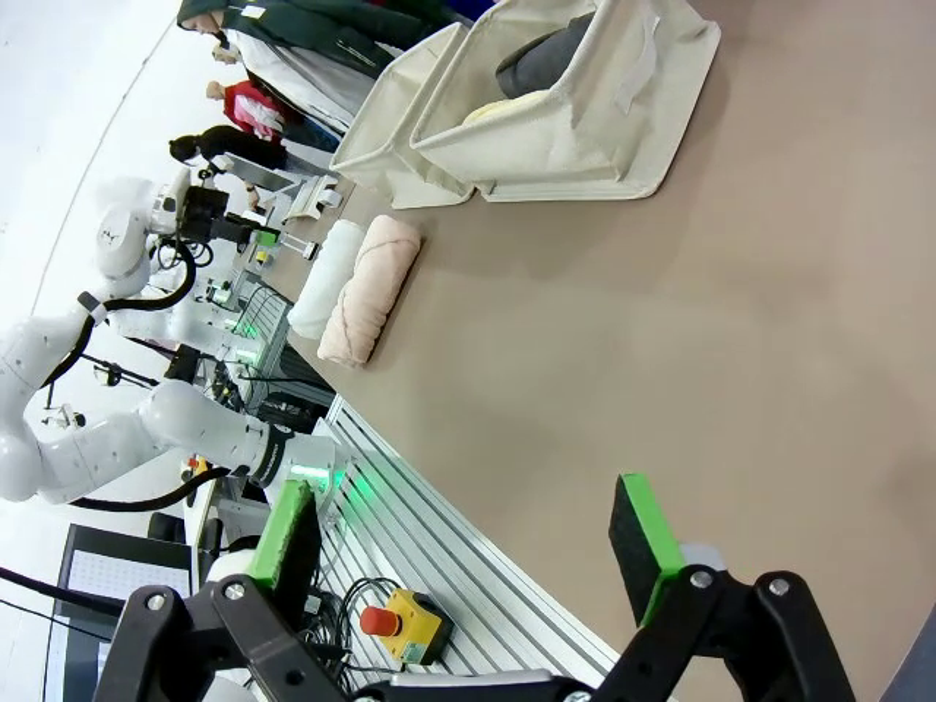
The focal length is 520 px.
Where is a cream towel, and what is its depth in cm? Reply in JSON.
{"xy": [391, 244], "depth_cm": 68.7}
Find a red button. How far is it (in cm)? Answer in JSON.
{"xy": [378, 622], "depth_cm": 59.6}
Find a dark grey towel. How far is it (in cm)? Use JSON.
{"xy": [531, 69], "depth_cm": 48.9}
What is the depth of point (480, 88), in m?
0.56
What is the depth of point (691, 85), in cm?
38.8
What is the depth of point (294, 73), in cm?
153.8
